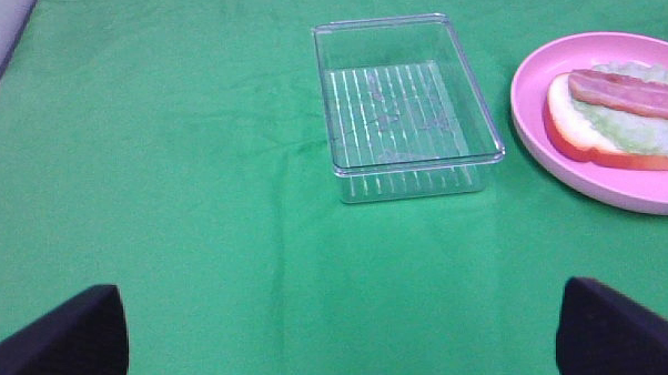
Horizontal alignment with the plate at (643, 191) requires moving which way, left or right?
Right!
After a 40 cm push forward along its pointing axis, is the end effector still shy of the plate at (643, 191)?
No
